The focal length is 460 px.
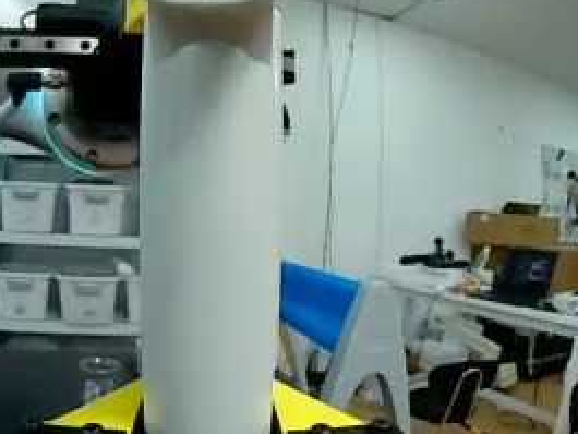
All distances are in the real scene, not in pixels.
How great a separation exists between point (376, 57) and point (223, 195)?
342.6cm

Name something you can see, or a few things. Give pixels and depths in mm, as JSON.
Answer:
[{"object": "pipette", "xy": [208, 254], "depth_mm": 74}]

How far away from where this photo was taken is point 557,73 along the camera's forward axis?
3943mm

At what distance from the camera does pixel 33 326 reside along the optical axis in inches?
73.35

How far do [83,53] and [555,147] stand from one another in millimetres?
4870

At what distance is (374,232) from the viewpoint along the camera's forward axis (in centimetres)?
317.7

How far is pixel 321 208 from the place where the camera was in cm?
301.1

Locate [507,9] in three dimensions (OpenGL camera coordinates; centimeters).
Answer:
(165.8, 147.9, -286.8)

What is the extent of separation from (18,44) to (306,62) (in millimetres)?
3014

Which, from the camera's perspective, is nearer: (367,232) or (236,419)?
(236,419)

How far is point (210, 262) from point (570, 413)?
1.552 metres

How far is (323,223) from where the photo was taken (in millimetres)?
3014

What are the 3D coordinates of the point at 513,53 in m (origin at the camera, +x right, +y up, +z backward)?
(2.103, 1.452, -3.668)

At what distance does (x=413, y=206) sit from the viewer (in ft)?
10.909

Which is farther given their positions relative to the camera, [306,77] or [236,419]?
[306,77]

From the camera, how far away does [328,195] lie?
9.940ft

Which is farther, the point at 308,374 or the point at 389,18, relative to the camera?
the point at 389,18

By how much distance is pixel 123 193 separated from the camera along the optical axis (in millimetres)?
2023
